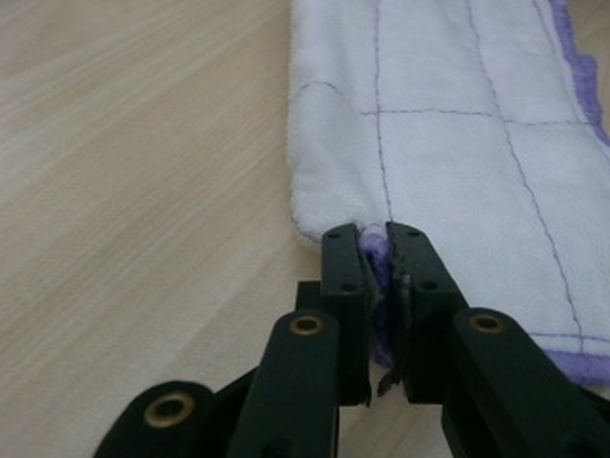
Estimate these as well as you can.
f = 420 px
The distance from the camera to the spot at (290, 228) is 13.1 cm.
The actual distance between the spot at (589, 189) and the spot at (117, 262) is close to 15.7 cm.
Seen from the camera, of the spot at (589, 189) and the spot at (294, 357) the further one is the spot at (589, 189).
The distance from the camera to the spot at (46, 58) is 17.8 cm.
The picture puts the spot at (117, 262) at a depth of 13.1 cm.
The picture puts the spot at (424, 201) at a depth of 13.2 cm.
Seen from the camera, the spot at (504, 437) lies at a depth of 5.0 cm.
